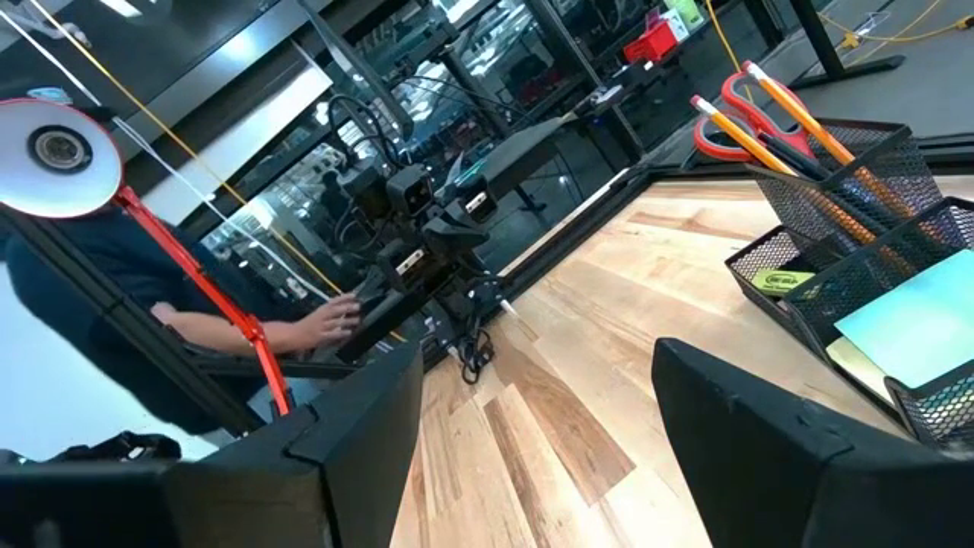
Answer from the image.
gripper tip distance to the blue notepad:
9.9 inches
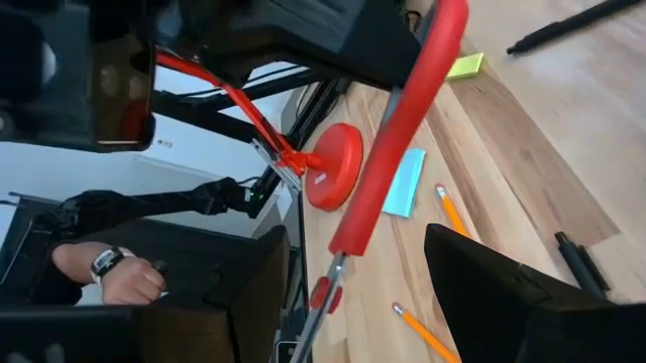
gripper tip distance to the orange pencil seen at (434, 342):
9.2 inches
